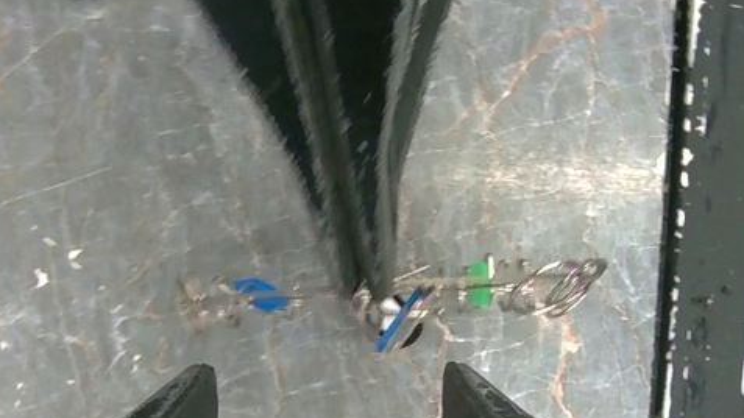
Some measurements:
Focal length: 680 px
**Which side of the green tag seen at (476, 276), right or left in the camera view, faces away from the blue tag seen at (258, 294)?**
right

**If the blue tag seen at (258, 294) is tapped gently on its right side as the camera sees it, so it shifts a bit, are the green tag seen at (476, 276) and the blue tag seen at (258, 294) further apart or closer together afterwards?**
further apart

